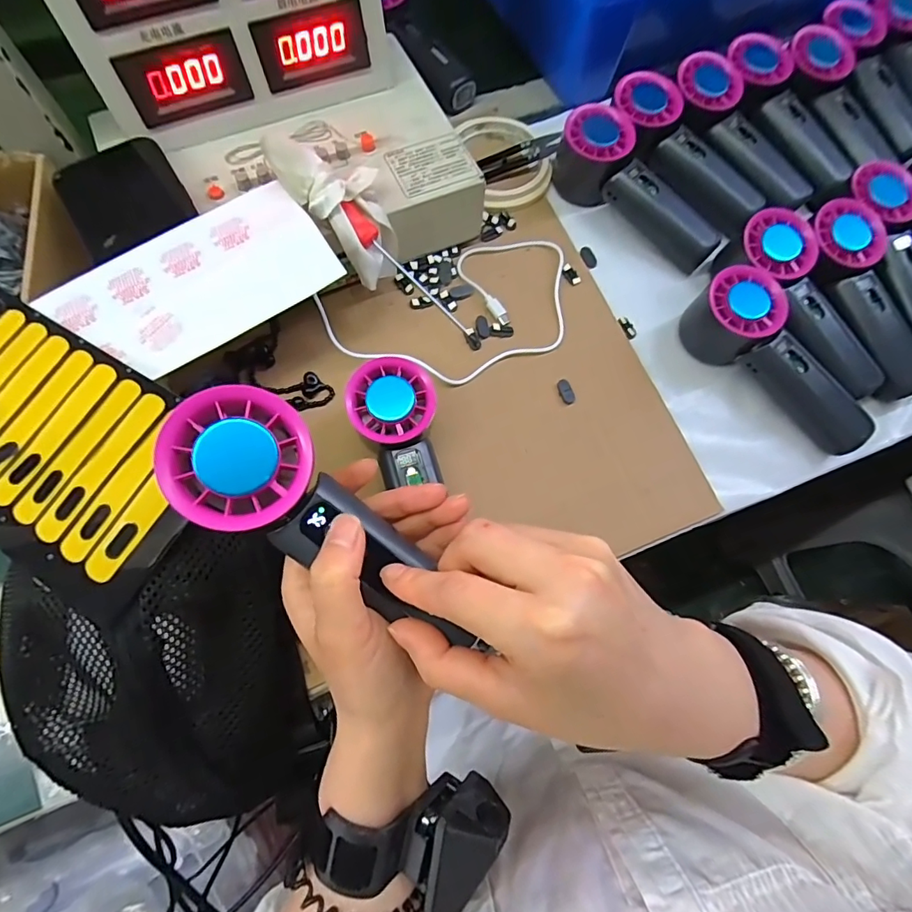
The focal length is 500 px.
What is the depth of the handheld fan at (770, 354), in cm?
37.1
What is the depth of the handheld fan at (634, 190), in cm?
41.4
